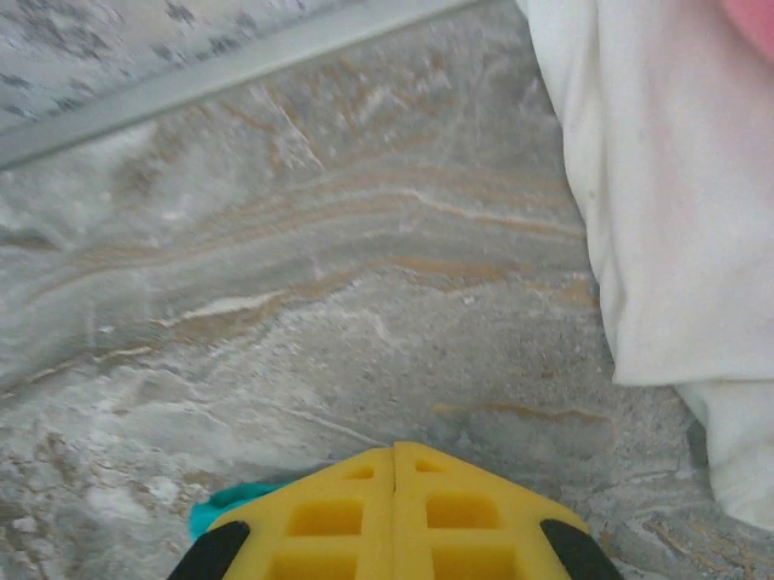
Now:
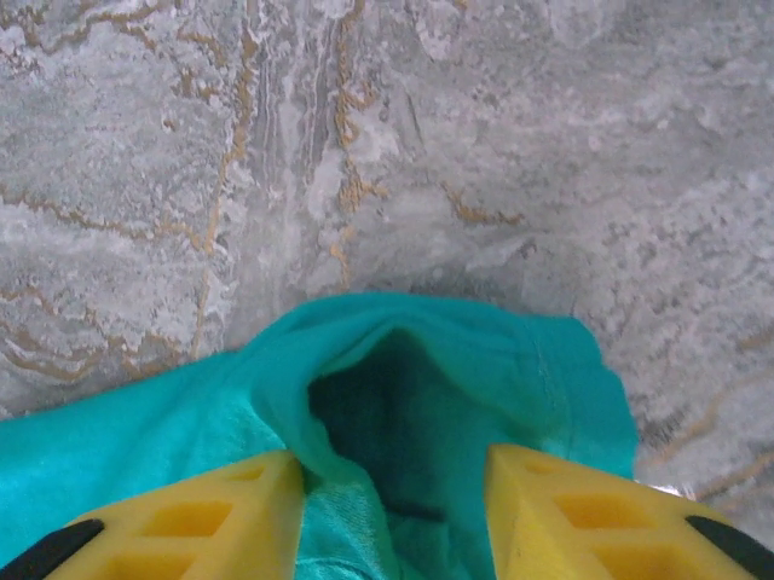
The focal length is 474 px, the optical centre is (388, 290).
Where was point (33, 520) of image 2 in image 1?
out of view
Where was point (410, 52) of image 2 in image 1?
out of view
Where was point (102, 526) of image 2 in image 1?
on the gripper
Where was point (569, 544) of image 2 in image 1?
on the gripper
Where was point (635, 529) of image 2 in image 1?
on the gripper
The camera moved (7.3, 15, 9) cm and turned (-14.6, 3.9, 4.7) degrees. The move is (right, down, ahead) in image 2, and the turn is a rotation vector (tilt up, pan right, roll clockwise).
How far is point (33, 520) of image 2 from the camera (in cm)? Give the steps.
Match in image 1: out of view, so can't triangulate
Depth ≈ 14.2 cm
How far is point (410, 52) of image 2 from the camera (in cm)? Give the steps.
Match in image 1: out of view, so can't triangulate
Depth ≈ 10.7 cm
